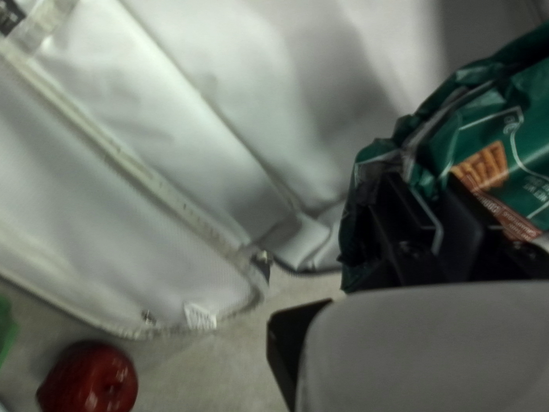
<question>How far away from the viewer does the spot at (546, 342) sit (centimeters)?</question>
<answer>7.2</answer>
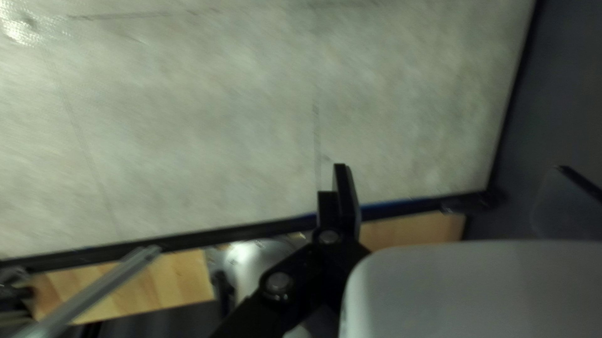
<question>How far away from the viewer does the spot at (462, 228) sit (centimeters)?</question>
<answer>64.5</answer>
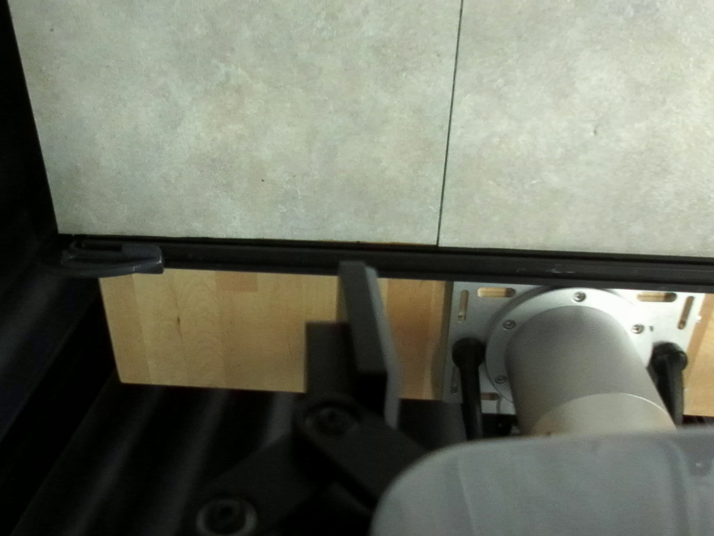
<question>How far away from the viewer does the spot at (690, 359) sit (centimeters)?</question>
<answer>58.2</answer>
